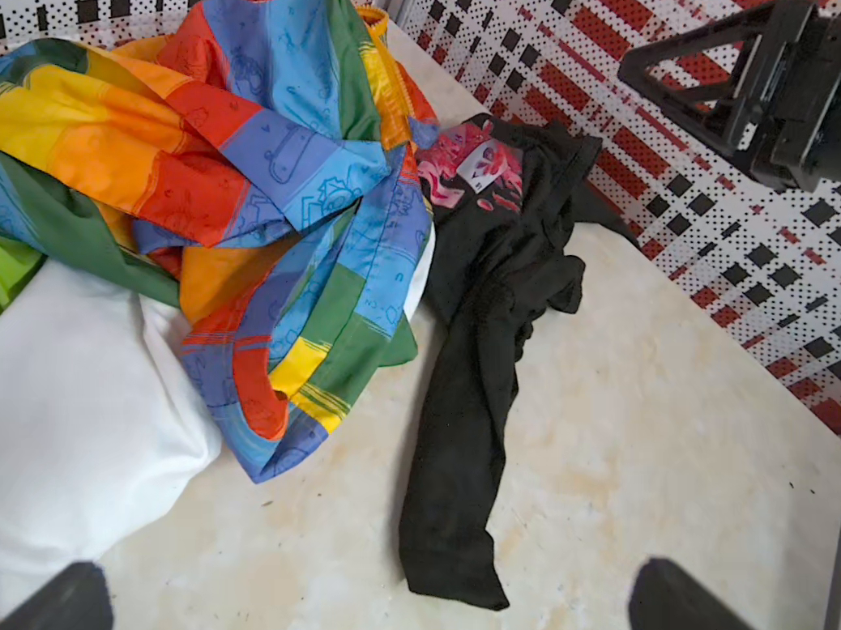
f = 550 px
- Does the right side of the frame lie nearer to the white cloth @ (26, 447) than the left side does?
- No.
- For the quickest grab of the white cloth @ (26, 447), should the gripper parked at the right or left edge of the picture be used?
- Left.
